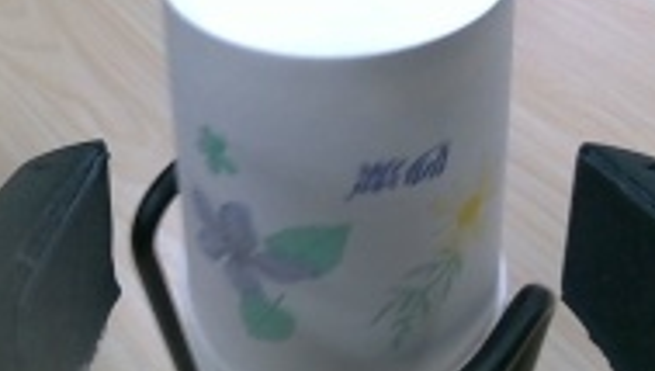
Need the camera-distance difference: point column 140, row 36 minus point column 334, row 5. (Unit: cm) 30.0 centimeters.
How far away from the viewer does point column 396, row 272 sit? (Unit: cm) 12.5 centimeters.
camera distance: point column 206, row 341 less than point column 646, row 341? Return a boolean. False
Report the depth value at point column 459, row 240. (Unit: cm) 12.8 centimeters.
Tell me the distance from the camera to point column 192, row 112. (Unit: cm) 11.5 centimeters.
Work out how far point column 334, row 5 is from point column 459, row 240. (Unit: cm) 4.6 centimeters.
